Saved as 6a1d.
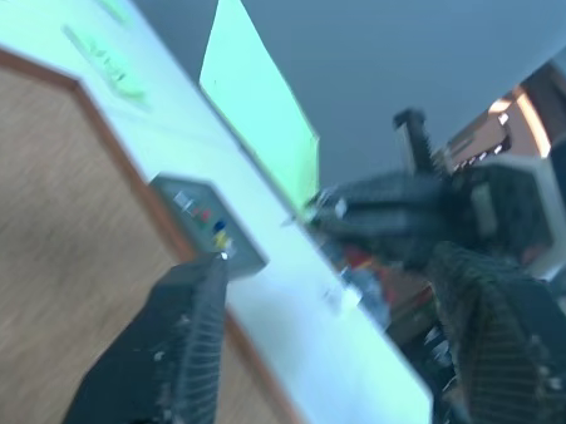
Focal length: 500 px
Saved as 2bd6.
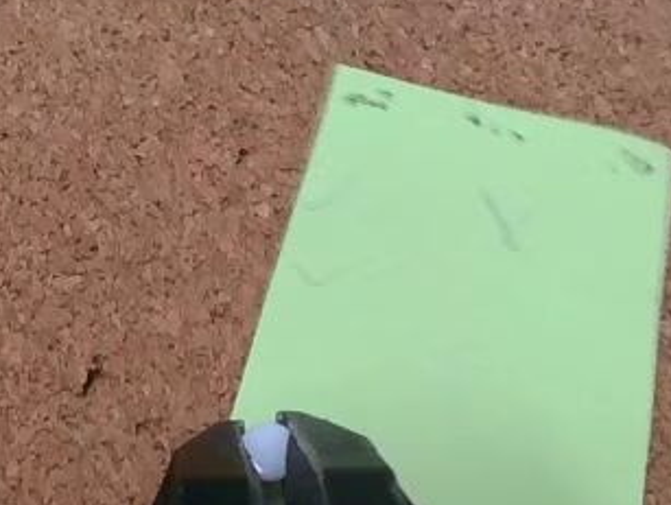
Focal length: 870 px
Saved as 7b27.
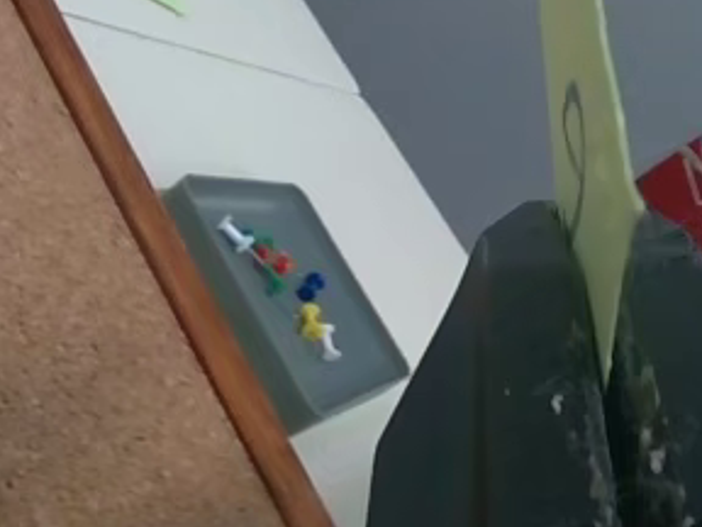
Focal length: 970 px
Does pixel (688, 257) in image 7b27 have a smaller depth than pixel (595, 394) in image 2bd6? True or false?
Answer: true
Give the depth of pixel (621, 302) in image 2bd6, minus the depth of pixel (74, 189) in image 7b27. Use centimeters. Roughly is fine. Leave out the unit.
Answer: -13
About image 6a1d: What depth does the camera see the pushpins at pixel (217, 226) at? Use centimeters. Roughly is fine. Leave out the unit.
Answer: 40
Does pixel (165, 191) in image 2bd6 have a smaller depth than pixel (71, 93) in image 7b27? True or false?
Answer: true
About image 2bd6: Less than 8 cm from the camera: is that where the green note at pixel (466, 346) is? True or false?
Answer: false
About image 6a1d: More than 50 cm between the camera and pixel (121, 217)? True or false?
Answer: false
